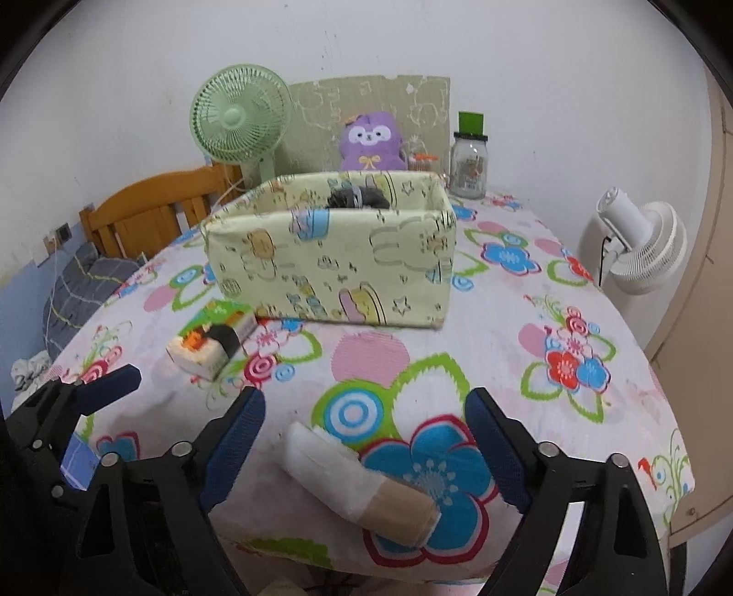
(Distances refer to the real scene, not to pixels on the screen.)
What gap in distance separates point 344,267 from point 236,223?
0.088 m

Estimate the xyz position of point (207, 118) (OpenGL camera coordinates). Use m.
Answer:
(-0.306, 0.381, -0.389)

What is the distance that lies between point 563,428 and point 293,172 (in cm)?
76.9

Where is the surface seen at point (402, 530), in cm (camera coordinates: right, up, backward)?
(1.7, -9.8, -10.0)

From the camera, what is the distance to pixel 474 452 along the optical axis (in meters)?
0.144

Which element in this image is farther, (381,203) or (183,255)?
(183,255)

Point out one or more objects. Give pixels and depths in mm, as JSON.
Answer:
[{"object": "yellow box", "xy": [335, 266], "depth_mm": 199}, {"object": "table", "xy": [573, 436], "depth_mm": 138}]

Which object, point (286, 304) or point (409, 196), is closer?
point (286, 304)

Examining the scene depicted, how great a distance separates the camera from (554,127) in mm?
479

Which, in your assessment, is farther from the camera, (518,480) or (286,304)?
(286,304)

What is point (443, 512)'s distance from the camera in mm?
118

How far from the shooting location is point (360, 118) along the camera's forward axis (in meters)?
0.537

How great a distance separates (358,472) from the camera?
12.8cm

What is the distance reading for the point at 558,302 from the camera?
0.248m

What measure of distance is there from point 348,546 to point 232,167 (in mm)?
811

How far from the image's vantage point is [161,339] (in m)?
0.238

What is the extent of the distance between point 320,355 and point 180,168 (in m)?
0.857

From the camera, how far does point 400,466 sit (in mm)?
143
